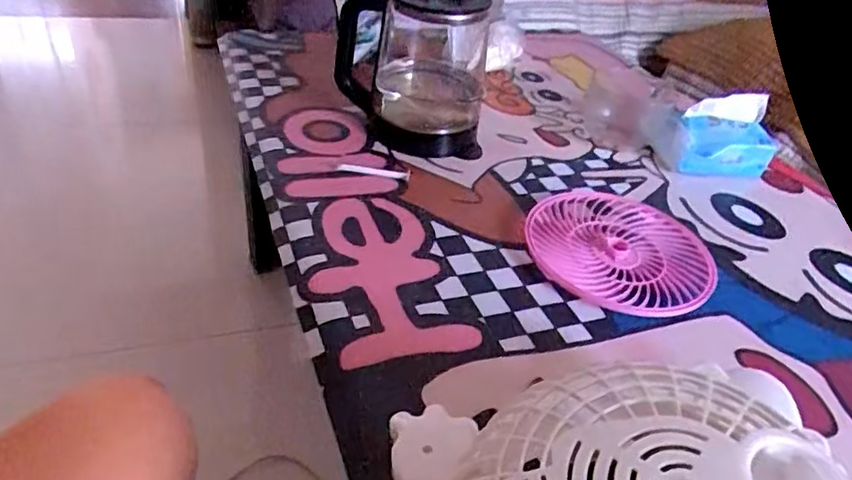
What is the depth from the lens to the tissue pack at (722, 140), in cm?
73.7
